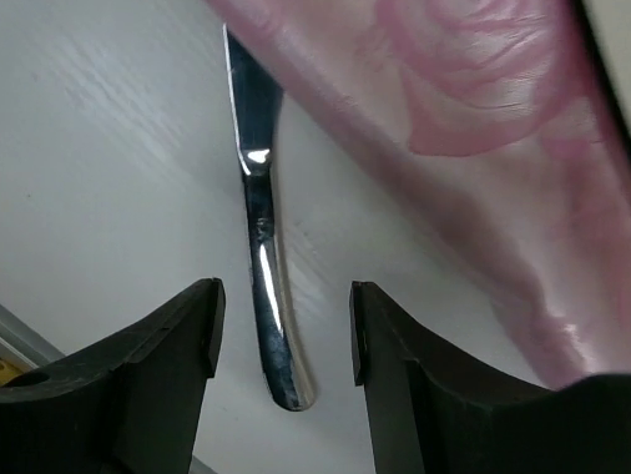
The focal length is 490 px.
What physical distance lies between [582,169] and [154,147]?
0.14m

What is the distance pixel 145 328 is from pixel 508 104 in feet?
0.40

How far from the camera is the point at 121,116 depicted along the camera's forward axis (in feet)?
0.54

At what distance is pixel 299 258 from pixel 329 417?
0.08m

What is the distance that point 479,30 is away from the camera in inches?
5.62

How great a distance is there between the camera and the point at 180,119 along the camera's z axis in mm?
163

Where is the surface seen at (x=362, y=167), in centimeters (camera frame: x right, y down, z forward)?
(1.5, -2.3, 16.0)

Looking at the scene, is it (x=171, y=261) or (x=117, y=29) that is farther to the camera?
(x=171, y=261)

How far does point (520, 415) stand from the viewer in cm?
4.3

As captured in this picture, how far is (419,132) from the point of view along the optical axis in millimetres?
151

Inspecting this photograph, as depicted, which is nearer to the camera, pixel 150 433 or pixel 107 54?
pixel 150 433

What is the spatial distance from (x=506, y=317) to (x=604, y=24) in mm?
100

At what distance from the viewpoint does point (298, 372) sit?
0.20 m

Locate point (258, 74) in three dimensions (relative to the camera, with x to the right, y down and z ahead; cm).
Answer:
(-1.8, -5.2, 15.5)

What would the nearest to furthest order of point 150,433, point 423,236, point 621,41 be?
point 150,433 < point 621,41 < point 423,236

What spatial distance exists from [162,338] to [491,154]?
113 mm

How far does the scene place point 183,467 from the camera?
0.12 meters

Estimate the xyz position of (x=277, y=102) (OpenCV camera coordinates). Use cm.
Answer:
(-1.3, -4.4, 16.0)

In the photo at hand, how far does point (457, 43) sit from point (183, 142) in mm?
93

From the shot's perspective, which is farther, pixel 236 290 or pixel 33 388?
pixel 236 290

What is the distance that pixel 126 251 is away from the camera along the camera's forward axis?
18.6 centimetres

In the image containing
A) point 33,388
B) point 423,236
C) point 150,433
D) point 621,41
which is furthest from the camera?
point 423,236

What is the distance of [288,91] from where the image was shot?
150 mm
